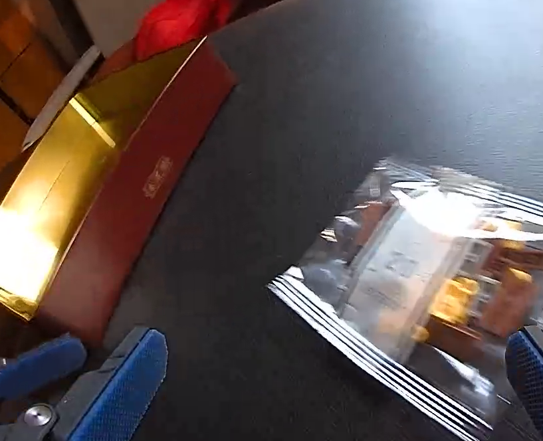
The distance of the black tabletop at (470,22) from point (20,133) is about 160.5 centimeters.
The range from the camera to the black tabletop at (470,22) is 25.2 centimeters.
From the lens, point (429,342) is about 15.2 centimeters away.
Relative to the camera, point (455,253) sits at a depth of 16.5 centimeters.
